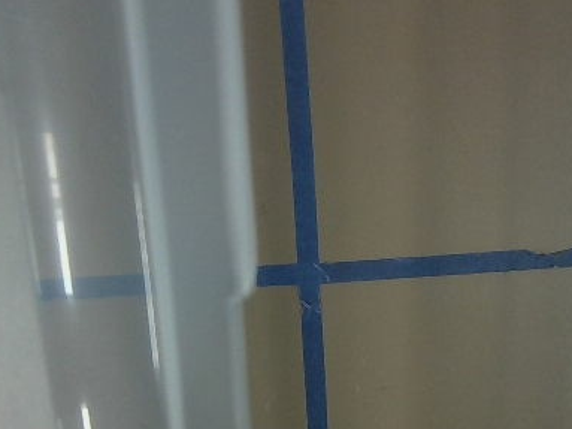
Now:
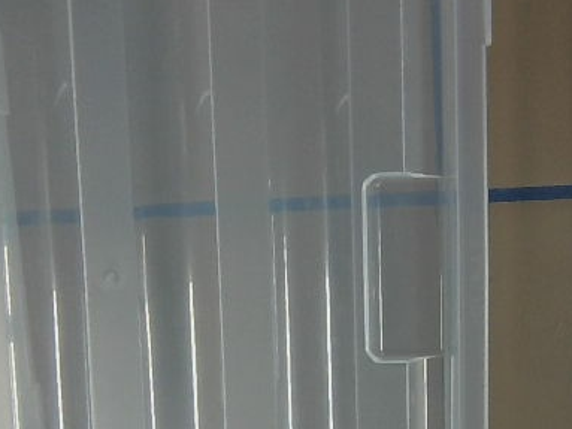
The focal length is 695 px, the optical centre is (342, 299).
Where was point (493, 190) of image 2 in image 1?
[386, 262]
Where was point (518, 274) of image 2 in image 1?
[424, 379]
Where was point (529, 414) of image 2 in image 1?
out of view
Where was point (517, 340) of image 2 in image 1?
out of view
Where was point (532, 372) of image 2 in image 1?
out of view
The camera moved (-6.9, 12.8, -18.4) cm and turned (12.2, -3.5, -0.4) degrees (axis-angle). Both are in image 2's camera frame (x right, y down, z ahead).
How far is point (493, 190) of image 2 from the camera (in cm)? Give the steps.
Same point in image 1: (386, 262)
Lens distortion: small
Without the rotation = (386, 262) rotated by (-12.2, 3.5, 0.4) degrees = (430, 412)
Parallax in y = 412 - 190 = 222 px
Pixels from centre = 412 - 299 = 113 px
Depth = (focal length × move down - pixels from centre × move ahead) / parallax = (695 × 12.8 - 113 × (-18.4)) / 222 = (8896 - (-2079.2)) / 222 = 10975.2 / 222 = 49.4 cm
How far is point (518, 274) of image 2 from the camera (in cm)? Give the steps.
Same point in image 1: (424, 379)
Lens distortion: small
Without the rotation = (424, 379) rotated by (-12.2, 3.5, 0.4) degrees = (472, 537)
Parallax in y = 537 - 274 = 263 px
Pixels from centre = 537 - 299 = 238 px
Depth = (focal length × move down - pixels from centre × move ahead) / parallax = (695 × 12.8 - 238 × (-18.4)) / 263 = (8896 - (-4379.2)) / 263 = 13275.2 / 263 = 50.5 cm
